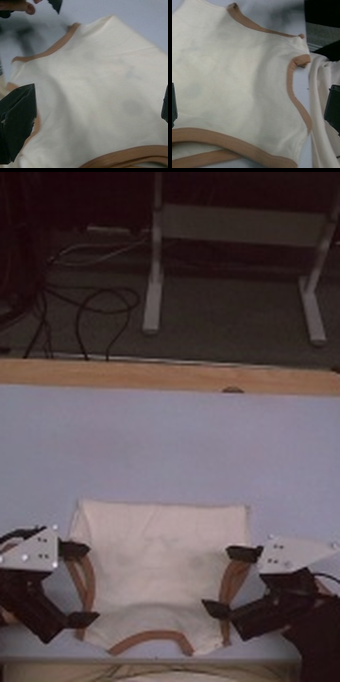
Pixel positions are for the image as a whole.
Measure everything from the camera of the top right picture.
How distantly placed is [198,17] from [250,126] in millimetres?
214

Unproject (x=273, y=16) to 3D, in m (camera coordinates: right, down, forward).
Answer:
(0.034, -0.134, 0.308)

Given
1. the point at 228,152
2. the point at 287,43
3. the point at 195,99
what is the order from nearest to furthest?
1. the point at 228,152
2. the point at 195,99
3. the point at 287,43

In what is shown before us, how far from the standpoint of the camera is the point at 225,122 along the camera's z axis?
152 millimetres

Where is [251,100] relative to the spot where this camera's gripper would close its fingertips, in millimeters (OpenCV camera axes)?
(0, 11, 59)

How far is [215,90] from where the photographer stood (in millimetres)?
172

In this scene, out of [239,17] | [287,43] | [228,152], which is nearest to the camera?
[228,152]

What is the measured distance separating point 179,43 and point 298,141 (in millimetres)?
200

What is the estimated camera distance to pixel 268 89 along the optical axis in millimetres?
187

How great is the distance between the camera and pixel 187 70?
18.2cm

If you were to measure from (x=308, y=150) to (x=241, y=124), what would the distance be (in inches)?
2.75

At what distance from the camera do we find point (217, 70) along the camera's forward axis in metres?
0.191

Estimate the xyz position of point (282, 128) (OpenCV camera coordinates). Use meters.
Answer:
(0.027, 0.046, 0.162)

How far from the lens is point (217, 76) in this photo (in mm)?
186

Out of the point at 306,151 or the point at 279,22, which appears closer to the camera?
the point at 306,151

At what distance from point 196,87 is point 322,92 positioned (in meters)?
0.200

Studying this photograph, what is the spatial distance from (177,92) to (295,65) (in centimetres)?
16.2

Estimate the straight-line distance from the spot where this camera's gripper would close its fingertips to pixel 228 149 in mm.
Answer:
59

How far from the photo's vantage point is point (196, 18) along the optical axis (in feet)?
0.832

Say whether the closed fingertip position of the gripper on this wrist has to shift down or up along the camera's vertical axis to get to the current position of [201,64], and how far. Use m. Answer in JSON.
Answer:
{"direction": "up", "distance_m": 0.034}

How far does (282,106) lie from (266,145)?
0.163ft

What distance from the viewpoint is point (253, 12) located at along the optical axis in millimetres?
304

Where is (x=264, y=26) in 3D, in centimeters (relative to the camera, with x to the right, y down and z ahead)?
(1.5, -10.3, 27.8)

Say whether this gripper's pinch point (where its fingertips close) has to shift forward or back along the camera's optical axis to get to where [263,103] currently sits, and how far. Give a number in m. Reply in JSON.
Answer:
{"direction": "forward", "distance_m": 0.059}

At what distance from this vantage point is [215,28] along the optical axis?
24.7cm

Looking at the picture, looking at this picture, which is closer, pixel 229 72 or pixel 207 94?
pixel 207 94

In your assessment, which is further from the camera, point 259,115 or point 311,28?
point 311,28
